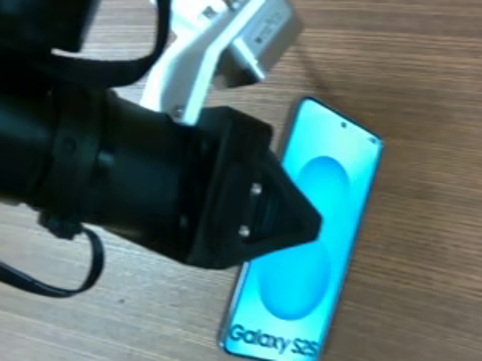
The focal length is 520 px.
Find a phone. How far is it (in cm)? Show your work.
Pixel: (277, 322)
Opposite edges: (264, 359), (345, 118)
Size in pixels = √((345 − 264)² + (359 − 118)²) = 254 px
Physical size ≈ 14.3 cm
Depth = focal length × physical size / size in pixels = 520 × 14.3 / 254 = 29.3 cm
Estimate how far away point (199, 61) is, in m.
0.220
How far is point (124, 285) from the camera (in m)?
0.364
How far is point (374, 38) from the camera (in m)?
0.328
